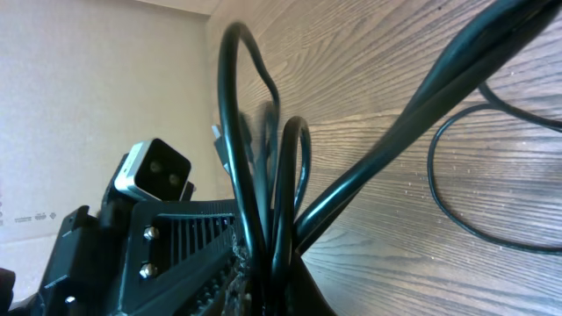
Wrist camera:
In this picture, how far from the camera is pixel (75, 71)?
Approx. 29.6 in.
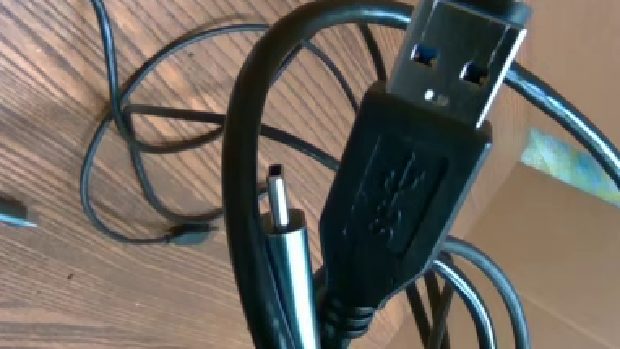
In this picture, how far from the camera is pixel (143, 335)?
Approx. 15.7 in.
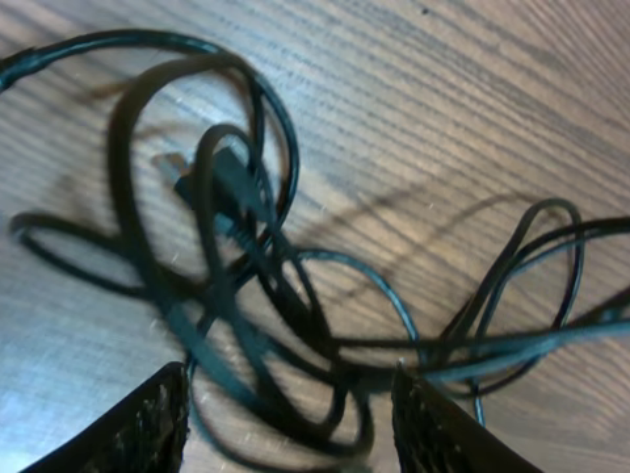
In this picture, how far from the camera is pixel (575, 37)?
Approx. 9.5 in.
